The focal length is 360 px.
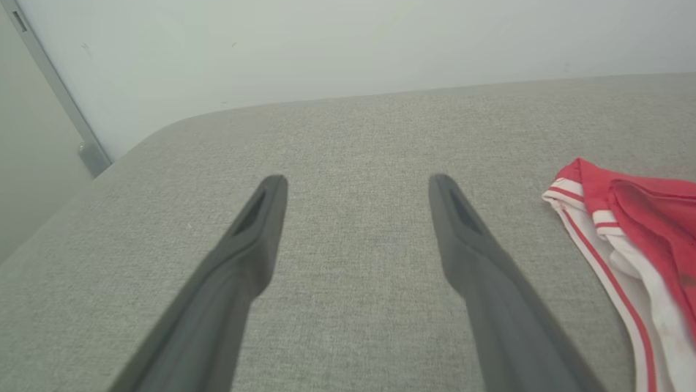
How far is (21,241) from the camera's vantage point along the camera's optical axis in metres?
0.71

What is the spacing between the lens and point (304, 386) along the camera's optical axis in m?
0.19

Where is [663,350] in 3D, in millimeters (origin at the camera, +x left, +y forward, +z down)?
(-140, 150, 69)

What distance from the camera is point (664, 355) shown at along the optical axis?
0.517 feet

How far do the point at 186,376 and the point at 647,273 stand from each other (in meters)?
0.20

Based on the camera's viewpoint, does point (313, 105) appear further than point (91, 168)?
No

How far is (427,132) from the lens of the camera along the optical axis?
1.142 ft

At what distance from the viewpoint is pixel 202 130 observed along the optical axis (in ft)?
1.54

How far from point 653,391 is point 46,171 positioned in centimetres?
97.0

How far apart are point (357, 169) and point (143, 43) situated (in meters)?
0.60

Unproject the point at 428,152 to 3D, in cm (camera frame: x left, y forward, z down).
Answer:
(-7.3, 31.6, -4.0)

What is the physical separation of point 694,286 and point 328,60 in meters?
0.59

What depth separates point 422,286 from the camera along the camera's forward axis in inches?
8.51

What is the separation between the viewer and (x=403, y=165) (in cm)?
30.7

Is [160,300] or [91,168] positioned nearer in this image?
[160,300]

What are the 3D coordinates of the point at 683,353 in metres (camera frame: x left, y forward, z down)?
(-0.145, 0.145, 0.069)

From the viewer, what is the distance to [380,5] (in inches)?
21.88

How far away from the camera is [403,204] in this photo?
27.0 centimetres

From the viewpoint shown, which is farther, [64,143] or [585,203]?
[64,143]

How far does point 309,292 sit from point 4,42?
81.1 centimetres

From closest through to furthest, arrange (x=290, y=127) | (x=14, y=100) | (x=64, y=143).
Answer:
1. (x=290, y=127)
2. (x=14, y=100)
3. (x=64, y=143)

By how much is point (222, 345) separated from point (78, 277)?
11.26 inches

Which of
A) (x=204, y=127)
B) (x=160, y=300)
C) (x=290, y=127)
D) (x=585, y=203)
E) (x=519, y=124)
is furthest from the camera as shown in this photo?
(x=204, y=127)
